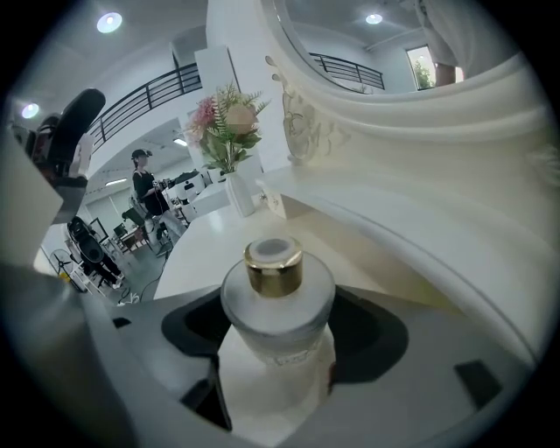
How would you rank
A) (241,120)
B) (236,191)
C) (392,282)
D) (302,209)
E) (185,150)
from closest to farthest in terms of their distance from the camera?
(392,282)
(241,120)
(302,209)
(236,191)
(185,150)

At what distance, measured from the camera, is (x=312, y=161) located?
0.862 feet

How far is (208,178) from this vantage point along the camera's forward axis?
2.311 meters

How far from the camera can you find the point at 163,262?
1.618m

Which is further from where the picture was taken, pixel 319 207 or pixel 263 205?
pixel 263 205

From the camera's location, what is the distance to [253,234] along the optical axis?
0.867 ft

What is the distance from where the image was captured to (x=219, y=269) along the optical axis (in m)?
0.199

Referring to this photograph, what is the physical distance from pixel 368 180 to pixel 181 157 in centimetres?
476.4

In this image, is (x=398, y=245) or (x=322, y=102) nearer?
(x=398, y=245)

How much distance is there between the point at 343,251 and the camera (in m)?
0.164

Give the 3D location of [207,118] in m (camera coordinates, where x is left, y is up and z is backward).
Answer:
(0.136, 0.197, -0.192)

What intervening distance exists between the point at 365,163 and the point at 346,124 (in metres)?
0.061

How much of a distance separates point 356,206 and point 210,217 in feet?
1.546

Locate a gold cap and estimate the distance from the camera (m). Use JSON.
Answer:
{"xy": [274, 268], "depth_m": 0.049}

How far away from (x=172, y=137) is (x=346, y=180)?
14.823ft

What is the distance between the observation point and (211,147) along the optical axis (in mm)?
261

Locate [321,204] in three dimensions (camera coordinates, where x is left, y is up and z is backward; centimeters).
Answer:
(-3.5, 1.6, -10.8)

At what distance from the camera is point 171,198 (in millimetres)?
2240
